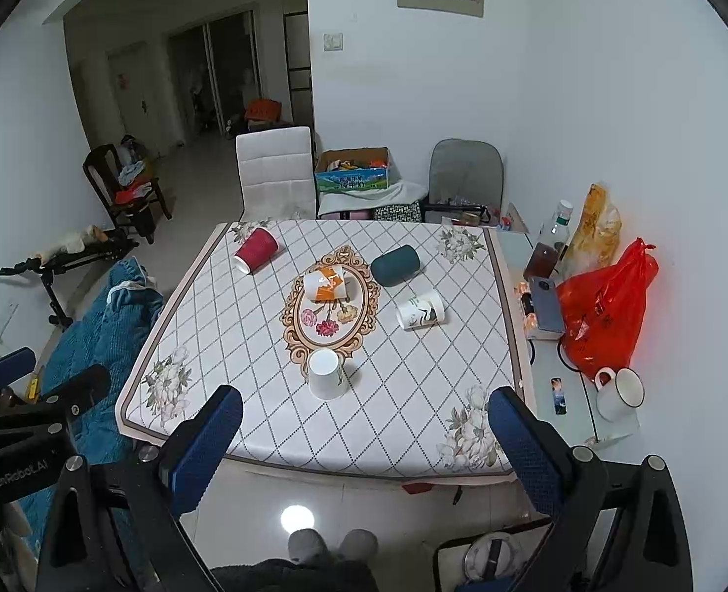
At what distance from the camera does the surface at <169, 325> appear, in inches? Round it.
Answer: 26
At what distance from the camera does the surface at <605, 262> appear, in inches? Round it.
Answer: 23
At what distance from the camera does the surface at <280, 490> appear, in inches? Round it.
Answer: 40
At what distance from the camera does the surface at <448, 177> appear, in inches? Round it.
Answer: 57
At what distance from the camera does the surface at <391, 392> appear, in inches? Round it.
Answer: 22
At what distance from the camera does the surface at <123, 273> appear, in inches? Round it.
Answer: 43
